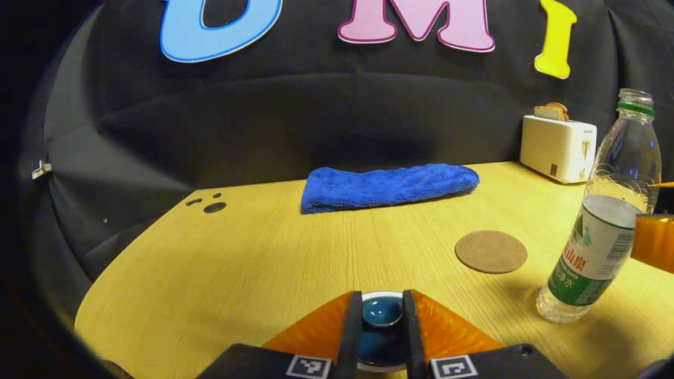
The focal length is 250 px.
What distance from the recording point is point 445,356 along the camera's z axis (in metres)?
0.063

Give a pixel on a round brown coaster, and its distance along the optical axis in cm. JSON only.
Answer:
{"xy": [490, 251], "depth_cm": 25.6}

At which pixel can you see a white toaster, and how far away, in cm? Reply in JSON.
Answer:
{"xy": [558, 148], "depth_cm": 39.7}

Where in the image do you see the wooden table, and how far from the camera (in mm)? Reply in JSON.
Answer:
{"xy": [255, 267], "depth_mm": 306}

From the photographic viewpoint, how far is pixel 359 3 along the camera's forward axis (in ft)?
1.205

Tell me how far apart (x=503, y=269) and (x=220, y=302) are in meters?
0.327

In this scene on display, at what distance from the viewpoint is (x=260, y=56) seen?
43.2 cm

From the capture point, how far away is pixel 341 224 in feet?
1.338

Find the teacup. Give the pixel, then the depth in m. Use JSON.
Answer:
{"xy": [383, 312], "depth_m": 0.123}

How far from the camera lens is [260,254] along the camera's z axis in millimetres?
338

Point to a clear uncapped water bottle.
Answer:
(602, 244)

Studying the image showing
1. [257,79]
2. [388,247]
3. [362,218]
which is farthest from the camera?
[257,79]

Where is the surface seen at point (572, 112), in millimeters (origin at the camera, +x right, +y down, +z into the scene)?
(726, -287, 472)

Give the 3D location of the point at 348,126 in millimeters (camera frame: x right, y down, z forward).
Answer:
(23, -159, 538)

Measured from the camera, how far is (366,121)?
532 millimetres

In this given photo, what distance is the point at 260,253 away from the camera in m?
0.340

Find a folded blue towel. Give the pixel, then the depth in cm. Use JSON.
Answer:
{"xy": [387, 187], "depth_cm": 50.5}

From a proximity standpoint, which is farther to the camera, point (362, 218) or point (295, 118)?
point (295, 118)

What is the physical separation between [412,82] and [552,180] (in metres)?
0.454

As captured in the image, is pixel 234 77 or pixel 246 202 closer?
pixel 234 77

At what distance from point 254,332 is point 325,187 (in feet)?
1.241

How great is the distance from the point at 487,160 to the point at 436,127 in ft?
0.674

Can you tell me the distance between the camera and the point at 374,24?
1.298ft
